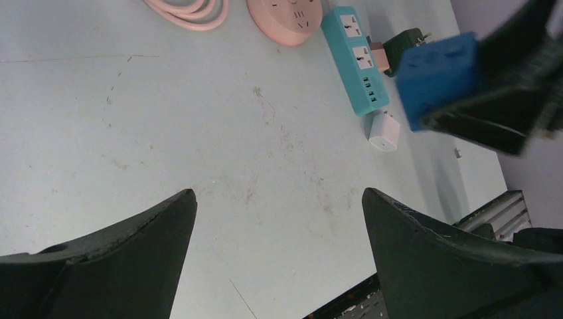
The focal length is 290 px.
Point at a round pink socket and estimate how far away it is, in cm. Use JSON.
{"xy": [285, 16], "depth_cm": 35.3}
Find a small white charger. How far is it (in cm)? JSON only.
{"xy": [384, 131], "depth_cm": 41.5}
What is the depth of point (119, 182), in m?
0.249
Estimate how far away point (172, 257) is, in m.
0.117
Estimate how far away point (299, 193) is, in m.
0.349
